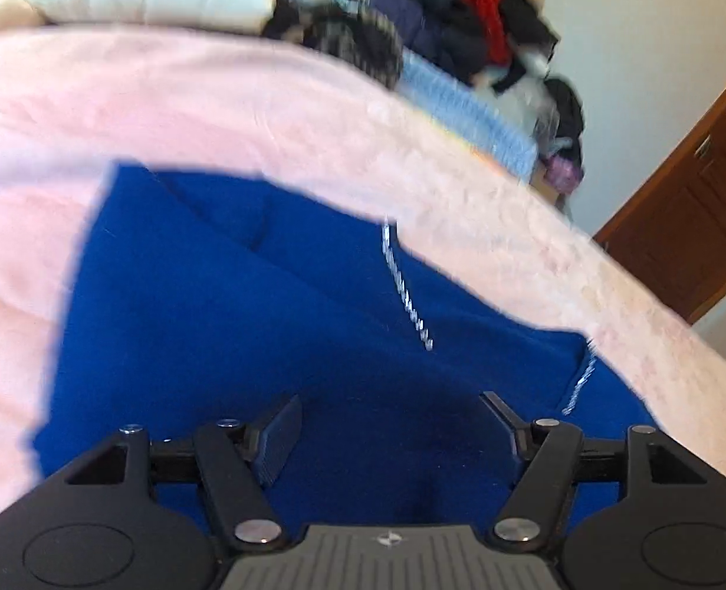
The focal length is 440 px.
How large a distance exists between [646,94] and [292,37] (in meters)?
1.916

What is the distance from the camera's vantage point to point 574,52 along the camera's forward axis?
5.444ft

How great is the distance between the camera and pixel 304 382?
18.4 cm

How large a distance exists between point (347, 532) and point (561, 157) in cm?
193.8

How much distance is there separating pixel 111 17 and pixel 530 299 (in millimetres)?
489

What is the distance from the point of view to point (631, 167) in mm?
1853

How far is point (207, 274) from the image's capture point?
0.193m

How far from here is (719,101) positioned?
1486 millimetres

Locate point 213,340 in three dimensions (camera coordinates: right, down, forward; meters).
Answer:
(-0.062, 0.019, 0.177)

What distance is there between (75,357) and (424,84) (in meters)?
0.724

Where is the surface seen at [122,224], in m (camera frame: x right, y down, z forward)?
(-0.113, -0.033, 0.187)

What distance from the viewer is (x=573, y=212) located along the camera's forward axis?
2.079 meters

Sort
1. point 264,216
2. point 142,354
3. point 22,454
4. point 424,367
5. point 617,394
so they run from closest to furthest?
point 22,454 < point 142,354 < point 424,367 < point 264,216 < point 617,394

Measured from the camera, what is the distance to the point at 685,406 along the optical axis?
39.9 cm

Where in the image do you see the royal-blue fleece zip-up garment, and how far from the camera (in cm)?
(288,328), 19.4 cm

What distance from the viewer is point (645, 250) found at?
199.8cm

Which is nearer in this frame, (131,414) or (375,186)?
(131,414)

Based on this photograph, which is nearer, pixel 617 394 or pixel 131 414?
pixel 131 414
